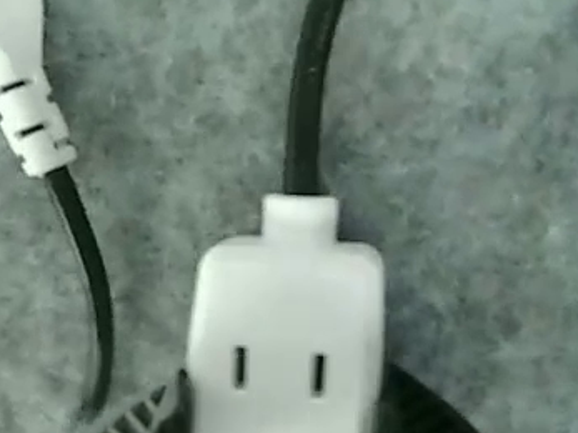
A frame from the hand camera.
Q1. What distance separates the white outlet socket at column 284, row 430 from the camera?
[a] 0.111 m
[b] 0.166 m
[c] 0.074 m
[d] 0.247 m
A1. [a]

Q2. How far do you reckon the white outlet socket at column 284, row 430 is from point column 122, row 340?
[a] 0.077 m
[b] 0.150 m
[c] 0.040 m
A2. [c]

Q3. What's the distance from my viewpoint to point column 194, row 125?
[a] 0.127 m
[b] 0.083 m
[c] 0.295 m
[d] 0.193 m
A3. [a]

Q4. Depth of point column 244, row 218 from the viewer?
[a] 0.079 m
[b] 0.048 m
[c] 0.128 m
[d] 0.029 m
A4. [c]

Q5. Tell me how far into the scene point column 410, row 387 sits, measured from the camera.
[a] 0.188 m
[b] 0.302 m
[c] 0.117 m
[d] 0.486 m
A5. [c]

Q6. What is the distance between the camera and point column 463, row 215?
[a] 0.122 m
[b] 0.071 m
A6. [a]

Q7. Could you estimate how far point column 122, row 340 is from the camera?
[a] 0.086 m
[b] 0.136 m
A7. [b]

